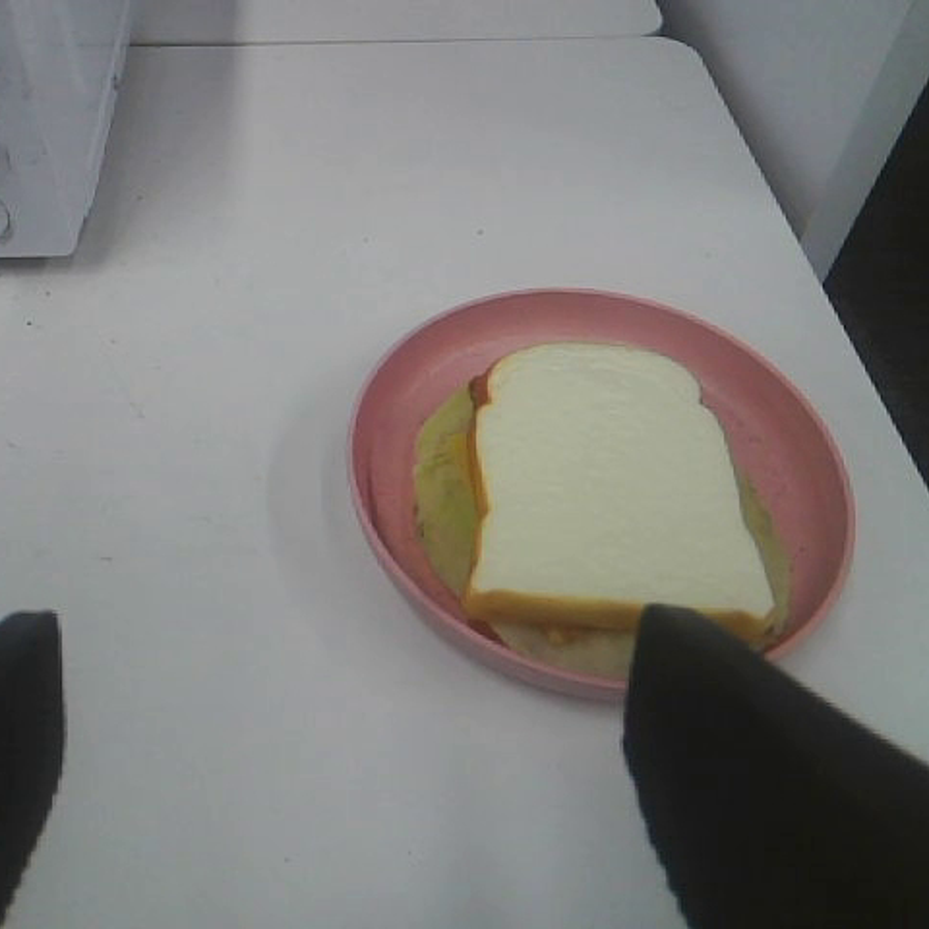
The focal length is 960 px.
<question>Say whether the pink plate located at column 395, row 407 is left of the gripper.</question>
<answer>No.</answer>
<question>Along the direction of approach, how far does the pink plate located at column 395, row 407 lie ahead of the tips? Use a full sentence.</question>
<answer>Moving straight along its axis, the tool tip reaches the level of the pink plate located at column 395, row 407 after 31.5 cm.</answer>
